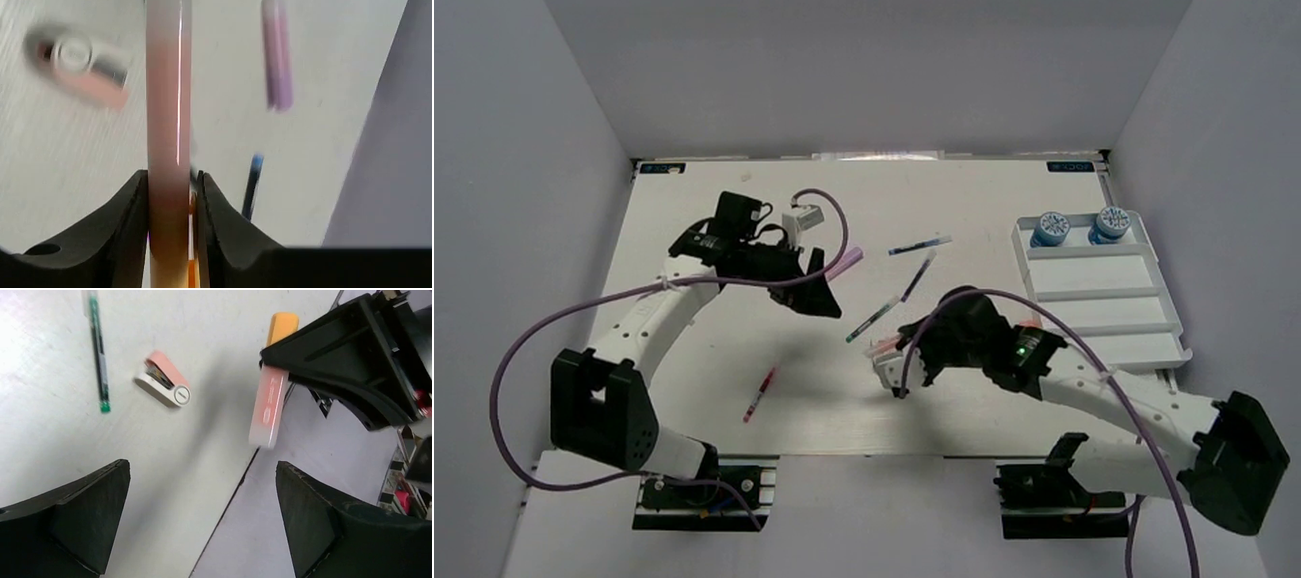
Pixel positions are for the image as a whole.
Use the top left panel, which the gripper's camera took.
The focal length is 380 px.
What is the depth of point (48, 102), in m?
0.240
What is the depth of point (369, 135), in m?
0.646
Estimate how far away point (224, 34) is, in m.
0.336
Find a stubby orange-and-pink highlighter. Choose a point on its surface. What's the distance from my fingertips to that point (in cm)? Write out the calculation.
Where the fingertips would meet: at (173, 178), depth ≈ 14.9 cm
Stubby orange-and-pink highlighter: at (91, 82), depth ≈ 23.1 cm
Ahead = object depth - fingertip depth = 23.1 - 14.9 = 8.2 cm
Right of the fingertips ≈ -5.4 cm
Down from the fingertips ≈ -4.9 cm
Straight-line distance = √(ahead² + right² + down²) = √(8.2² + (-5.4)² + (-4.9)²) = 11.0 cm
